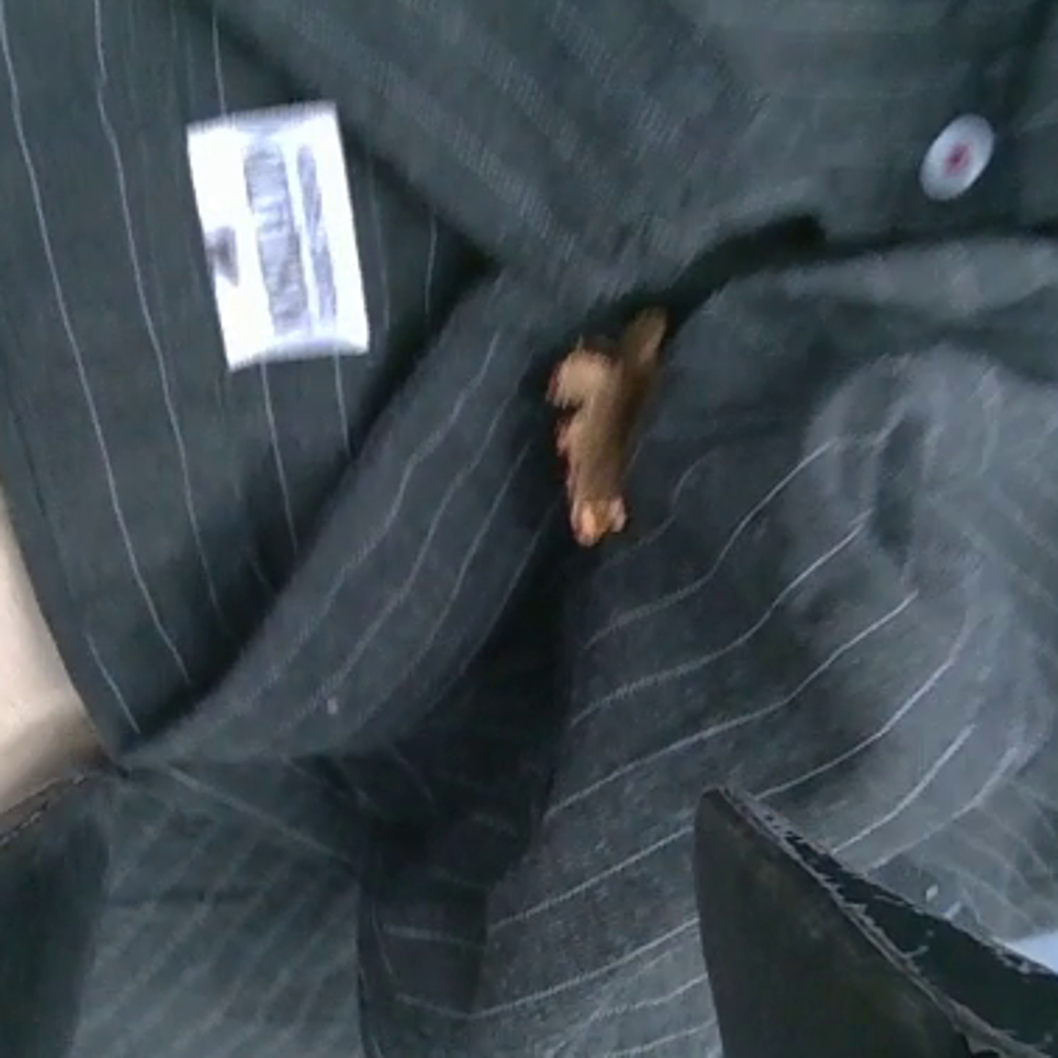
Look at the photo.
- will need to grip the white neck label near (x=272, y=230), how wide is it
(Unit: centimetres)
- 2.1 cm
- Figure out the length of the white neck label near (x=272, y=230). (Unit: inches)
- 1.4 in
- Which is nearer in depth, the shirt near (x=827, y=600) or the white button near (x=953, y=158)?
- The shirt
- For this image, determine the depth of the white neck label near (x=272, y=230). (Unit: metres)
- 0.172 m
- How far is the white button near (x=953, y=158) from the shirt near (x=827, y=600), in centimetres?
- 8.5 cm
